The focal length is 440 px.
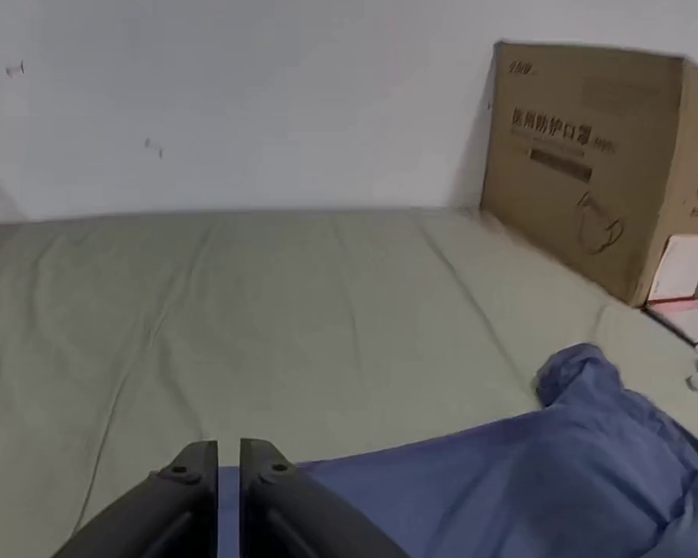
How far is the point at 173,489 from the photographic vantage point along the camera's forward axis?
7.9 centimetres

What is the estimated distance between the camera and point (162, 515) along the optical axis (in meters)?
0.070

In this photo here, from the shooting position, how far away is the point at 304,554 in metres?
0.068

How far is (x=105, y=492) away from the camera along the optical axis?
347 millimetres
